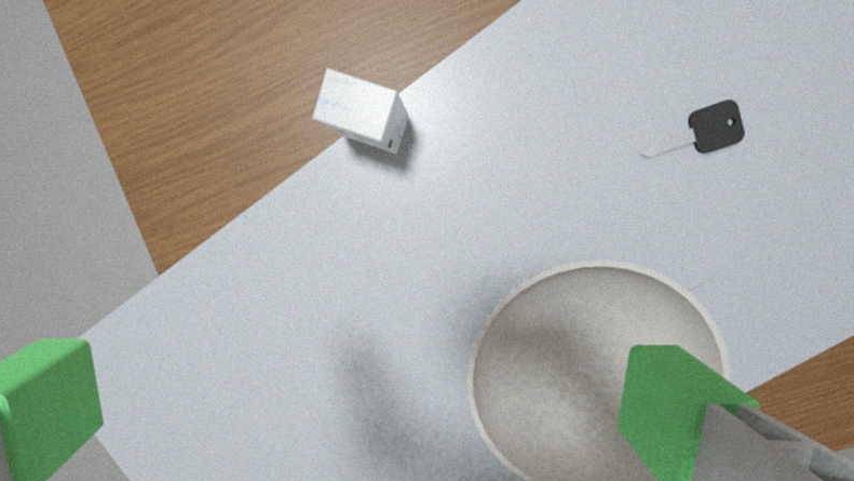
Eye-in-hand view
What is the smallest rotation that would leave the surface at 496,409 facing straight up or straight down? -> 56 degrees
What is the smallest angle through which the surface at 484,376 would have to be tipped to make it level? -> 59 degrees
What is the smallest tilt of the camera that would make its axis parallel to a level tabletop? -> 84 degrees
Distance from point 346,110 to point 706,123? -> 7.5 inches
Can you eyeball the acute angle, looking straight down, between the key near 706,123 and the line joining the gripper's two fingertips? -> 20 degrees
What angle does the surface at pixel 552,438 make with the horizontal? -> 45 degrees
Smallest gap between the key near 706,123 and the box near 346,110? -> 5.1 inches
